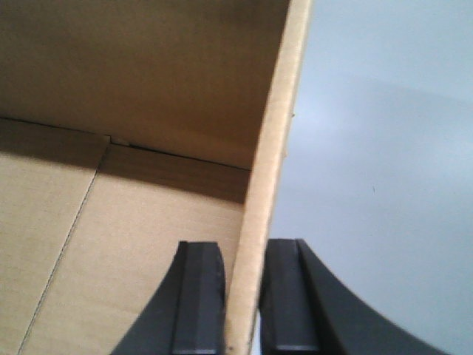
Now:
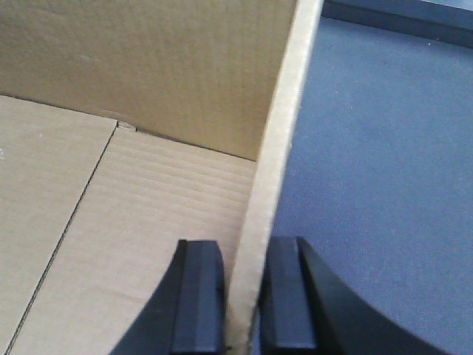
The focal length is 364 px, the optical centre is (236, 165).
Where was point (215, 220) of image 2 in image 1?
[199, 229]
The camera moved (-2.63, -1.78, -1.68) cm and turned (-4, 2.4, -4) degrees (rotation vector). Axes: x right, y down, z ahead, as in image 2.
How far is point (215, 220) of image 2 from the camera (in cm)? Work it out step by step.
Same point in image 1: (199, 229)
Lens distortion: small
With the camera's turn undone = (199, 229) rotated by (4, -2.4, 4) degrees = (180, 200)
Disparity in x = 180 − 215 = -35 px
Pixels from centre = 180 − 236 = -56 px
Depth = (focal length × move right − pixels from centre × move ahead) / disparity = (364 × (-2.63) − (-56) × (-1.68)) / (-35) = (-957.32 − 94.08) / (-35) = -1051.4 / (-35) = 30.0 cm
